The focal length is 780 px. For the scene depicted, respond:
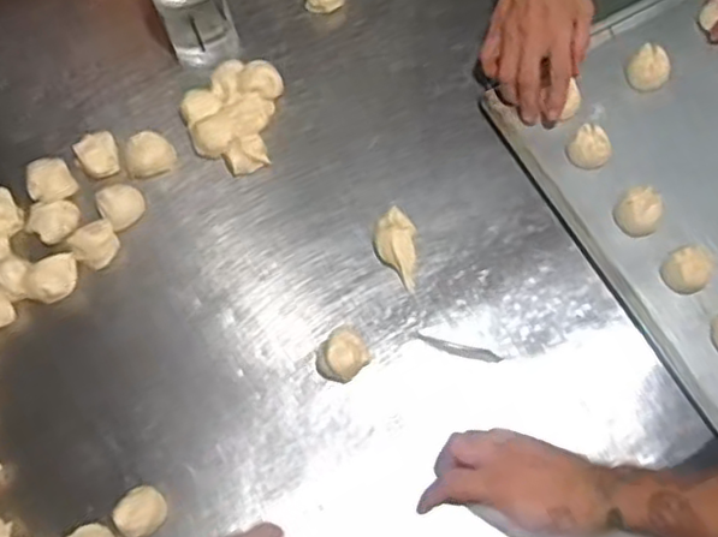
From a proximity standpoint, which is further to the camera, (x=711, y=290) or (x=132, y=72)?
(x=132, y=72)

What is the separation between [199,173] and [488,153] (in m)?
0.297

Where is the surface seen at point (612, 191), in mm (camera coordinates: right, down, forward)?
(248, -75, 750)

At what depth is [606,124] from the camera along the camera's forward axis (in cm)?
78.2

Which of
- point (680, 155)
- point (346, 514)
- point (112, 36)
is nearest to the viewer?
point (346, 514)

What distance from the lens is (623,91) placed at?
2.570 feet

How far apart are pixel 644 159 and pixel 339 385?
0.372 metres

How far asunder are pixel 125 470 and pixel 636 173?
0.553 metres

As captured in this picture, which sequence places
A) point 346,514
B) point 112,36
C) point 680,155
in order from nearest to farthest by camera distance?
point 346,514, point 680,155, point 112,36

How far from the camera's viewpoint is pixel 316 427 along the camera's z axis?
2.363 ft

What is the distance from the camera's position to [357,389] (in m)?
0.737

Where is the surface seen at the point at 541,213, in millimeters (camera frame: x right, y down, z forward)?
(182, -55, 767)

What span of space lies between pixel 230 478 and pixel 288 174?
0.298 metres

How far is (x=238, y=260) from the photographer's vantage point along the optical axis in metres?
0.775

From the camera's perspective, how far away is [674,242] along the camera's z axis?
726mm

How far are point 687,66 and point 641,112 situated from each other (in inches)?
2.85

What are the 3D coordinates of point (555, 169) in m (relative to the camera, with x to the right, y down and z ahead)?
(0.193, -0.097, 0.758)

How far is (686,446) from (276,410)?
37.0 centimetres

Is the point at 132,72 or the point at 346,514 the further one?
the point at 132,72

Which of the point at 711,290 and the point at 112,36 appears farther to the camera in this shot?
the point at 112,36

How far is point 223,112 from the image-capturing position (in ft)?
2.611

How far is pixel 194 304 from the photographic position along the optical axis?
2.491 ft

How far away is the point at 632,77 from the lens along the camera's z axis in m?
0.784
